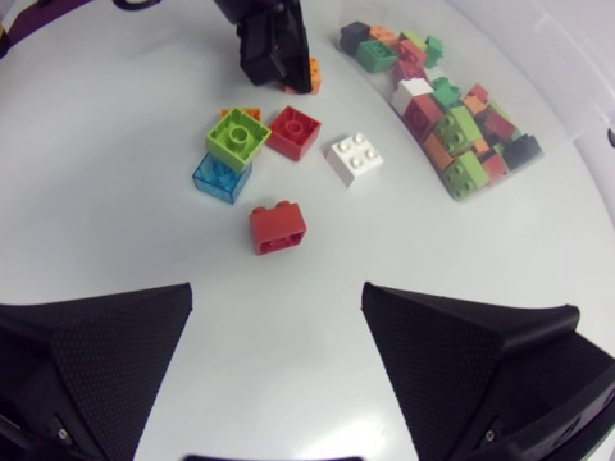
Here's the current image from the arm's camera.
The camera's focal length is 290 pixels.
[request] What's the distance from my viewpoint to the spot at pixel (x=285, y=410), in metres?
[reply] 0.17 m
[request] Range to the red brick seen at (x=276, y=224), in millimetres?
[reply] 176 mm
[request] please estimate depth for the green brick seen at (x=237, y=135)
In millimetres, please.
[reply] 185 mm
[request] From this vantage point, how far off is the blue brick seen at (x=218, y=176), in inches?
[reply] 8 in
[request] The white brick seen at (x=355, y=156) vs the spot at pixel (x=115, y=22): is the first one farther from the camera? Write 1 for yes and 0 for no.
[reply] 0
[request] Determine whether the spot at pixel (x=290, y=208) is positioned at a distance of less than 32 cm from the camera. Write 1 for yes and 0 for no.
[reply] 1
